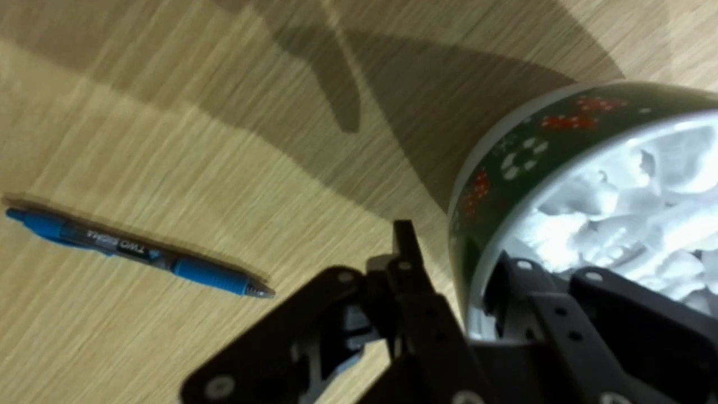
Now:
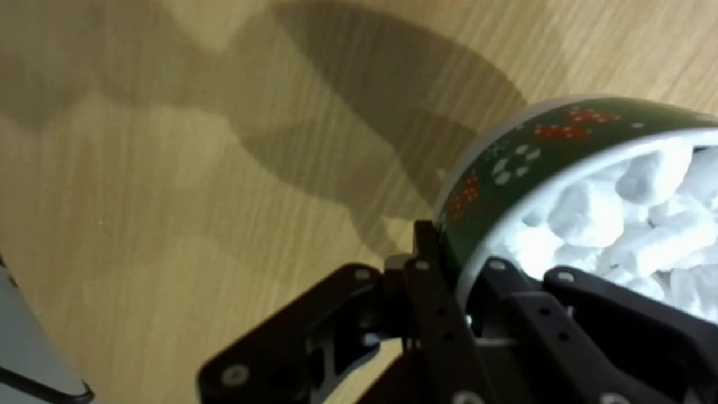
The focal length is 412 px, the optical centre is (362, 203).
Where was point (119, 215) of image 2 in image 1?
out of view
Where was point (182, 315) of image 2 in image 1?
out of view
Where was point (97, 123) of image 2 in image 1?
out of view
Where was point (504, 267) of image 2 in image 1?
on the gripper
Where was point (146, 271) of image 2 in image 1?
out of view
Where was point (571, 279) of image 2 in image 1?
on the gripper
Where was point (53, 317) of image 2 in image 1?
out of view
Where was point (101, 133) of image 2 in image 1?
out of view
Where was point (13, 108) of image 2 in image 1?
out of view
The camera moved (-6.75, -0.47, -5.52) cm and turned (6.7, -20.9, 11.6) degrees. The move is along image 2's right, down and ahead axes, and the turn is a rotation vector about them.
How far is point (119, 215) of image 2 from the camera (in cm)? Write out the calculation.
Same point in image 1: out of view, so can't triangulate
Estimated depth ≈ 35.8 cm
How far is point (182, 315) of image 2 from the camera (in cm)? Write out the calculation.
Same point in image 1: out of view, so can't triangulate
Estimated depth ≈ 38.2 cm
